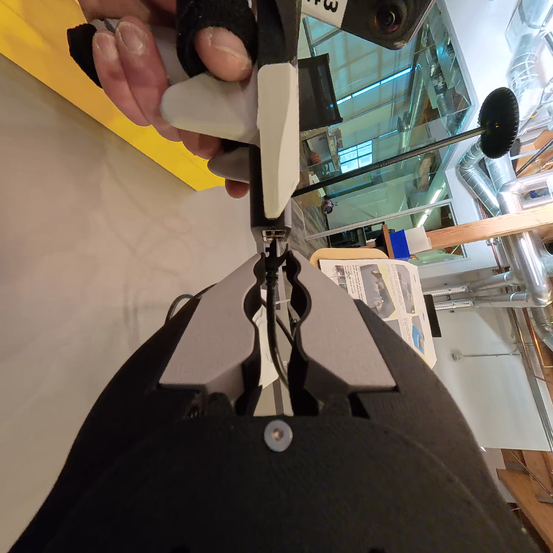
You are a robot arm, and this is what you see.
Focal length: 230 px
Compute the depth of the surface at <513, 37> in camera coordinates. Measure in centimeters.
239.3 cm, roughly.
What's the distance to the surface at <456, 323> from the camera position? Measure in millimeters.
It's about 3930 mm away.
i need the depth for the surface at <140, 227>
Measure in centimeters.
Roughly 30.4 cm from the viewpoint.
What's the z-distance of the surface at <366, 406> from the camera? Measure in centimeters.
Its depth is about 5.9 cm.
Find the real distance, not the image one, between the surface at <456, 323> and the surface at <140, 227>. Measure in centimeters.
About 493.5 cm apart.
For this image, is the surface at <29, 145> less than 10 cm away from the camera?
No.
